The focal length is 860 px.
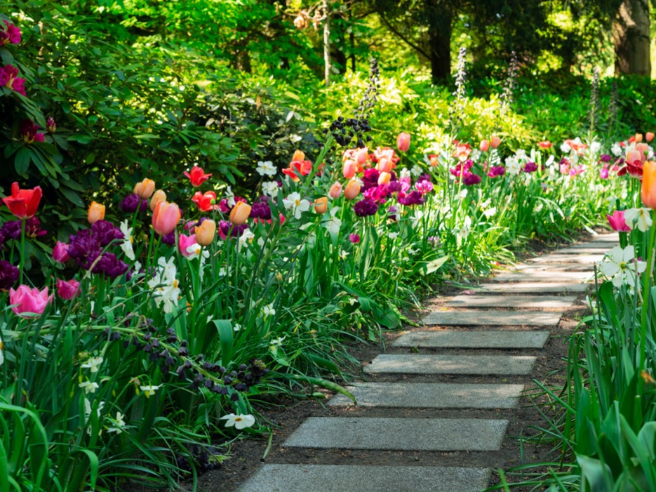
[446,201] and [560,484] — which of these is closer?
[560,484]

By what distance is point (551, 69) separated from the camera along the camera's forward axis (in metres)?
14.2

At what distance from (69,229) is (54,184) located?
1.04 feet

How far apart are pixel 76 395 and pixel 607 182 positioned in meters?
7.86

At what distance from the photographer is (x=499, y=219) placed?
21.5 ft

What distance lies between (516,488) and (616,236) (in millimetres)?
5785

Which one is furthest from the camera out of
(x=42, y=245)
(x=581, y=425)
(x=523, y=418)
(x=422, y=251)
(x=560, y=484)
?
(x=422, y=251)

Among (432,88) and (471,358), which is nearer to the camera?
(471,358)

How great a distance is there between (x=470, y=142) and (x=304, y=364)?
6407 mm

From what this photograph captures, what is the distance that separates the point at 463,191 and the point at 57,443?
170 inches

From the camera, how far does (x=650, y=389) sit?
2338 mm

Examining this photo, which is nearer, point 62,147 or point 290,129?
point 62,147

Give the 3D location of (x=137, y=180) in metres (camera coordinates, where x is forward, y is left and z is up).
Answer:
(5.11, 1.14, 0.39)

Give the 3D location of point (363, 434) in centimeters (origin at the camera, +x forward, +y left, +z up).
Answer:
(298, -12, -66)

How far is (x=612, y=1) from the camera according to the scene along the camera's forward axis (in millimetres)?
13181

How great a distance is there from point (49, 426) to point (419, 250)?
140 inches

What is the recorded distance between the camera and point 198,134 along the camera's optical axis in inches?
208

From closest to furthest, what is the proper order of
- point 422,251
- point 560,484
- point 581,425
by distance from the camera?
point 560,484
point 581,425
point 422,251

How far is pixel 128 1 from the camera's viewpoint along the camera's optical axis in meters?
10.2

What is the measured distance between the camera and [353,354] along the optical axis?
4.09m

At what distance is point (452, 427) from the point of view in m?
3.01

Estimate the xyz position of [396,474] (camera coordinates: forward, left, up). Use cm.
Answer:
(260, -21, -69)

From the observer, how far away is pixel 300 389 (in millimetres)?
3544
